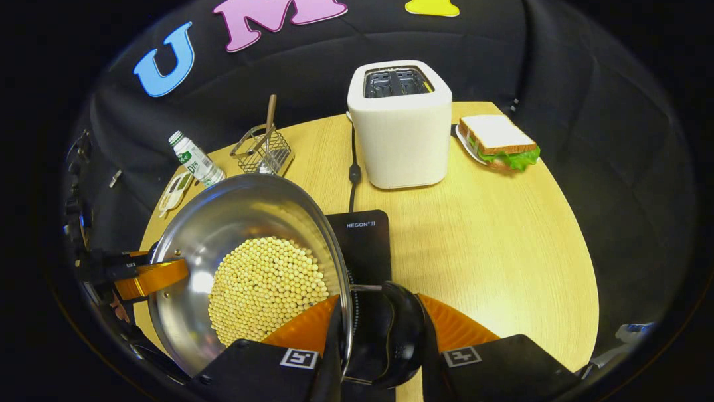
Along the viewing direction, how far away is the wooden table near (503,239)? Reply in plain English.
The range from the camera to the wooden table near (503,239) is 24.4 cm.
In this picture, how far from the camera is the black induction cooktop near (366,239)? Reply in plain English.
In this image, the depth of the black induction cooktop near (366,239) is roughly 25.0 cm.
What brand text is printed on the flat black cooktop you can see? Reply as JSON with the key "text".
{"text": "HEGON"}
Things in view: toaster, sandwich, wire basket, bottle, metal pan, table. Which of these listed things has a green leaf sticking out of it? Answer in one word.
Sandwich
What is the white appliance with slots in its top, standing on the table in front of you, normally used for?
It is normally used for toasting slices of bread.
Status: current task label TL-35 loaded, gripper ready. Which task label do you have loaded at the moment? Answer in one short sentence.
The loaded task label is TL-35.
